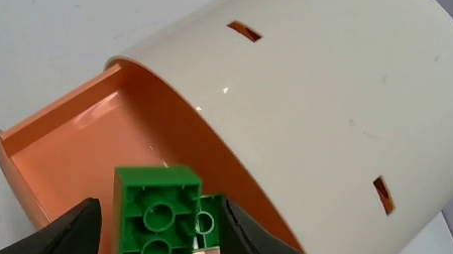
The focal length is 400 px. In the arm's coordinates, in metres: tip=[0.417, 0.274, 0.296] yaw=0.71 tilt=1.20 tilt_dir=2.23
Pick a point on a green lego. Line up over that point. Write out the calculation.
Green lego: pixel (156, 199)
Spot straight below the gripper: (159, 208)
Error right in the picture ≈ -0.002 m
Error up in the picture ≈ 0.001 m
Picture right, in the arm's axes = (cos(yaw), sin(yaw)) = (cos(0.71), sin(0.71)) = (0.758, 0.652)
Picture up, in the arm's axes = (-sin(yaw), cos(yaw)) = (-0.652, 0.758)
Move = error right × picture right + error up × picture up = -0.002 × (0.758, 0.652) + 0.001 × (-0.652, 0.758) = (-0.002, -0.001) m
Goal = tip + move = (0.417, 0.274) + (-0.002, -0.001) = (0.415, 0.273) m
Length of the move = √((-0.002)² + (-0.001)²) = 0.002 m
Lined up to begin with (within 0.02 m)? 0.002 < 0.02, so yes
